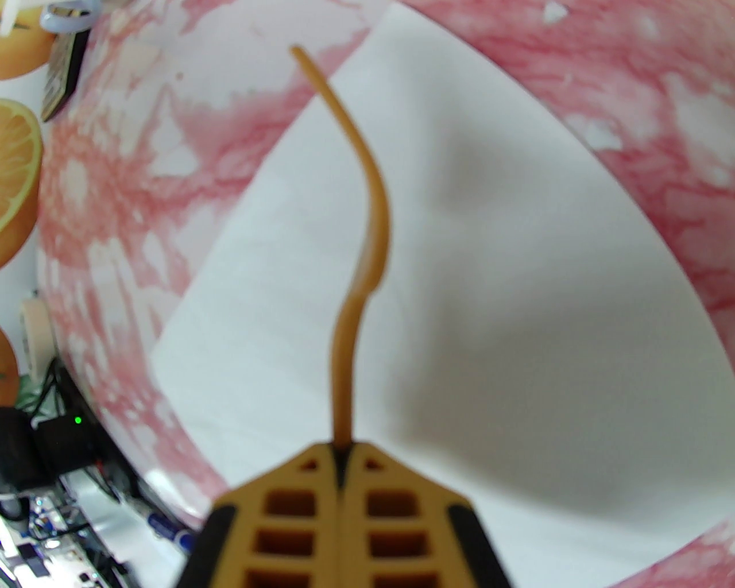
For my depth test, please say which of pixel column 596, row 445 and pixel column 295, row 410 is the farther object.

pixel column 295, row 410

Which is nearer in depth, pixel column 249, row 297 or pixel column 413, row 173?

pixel column 413, row 173

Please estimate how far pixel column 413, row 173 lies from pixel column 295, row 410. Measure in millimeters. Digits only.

91

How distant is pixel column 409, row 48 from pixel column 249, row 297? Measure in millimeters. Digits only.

102

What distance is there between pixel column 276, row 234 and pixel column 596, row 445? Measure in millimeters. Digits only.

121

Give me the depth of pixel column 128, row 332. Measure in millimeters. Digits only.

213

